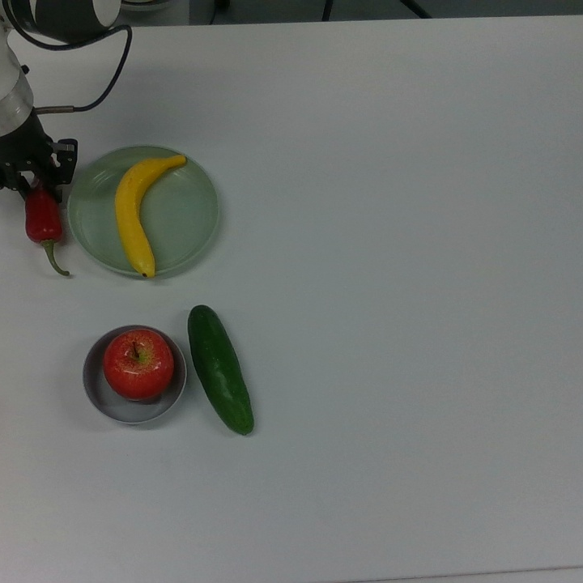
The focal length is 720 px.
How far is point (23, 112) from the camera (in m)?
0.758
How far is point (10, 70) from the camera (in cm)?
71.7
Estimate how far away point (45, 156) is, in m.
0.850
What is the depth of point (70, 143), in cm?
85.3
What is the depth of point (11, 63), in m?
0.717
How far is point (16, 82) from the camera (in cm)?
72.9
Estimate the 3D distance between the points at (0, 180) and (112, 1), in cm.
29.8
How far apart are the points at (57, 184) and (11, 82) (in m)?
0.203
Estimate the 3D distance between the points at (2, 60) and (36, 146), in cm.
13.4
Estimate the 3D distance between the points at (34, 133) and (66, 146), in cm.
5.6
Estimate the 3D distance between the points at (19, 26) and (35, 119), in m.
0.115
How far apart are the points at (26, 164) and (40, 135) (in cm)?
4.6
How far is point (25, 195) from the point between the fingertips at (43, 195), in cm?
2.7
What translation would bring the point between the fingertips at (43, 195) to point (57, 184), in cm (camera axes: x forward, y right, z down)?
-3.6, 2.5, -0.9
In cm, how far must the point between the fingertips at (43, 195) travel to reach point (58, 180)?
5.4
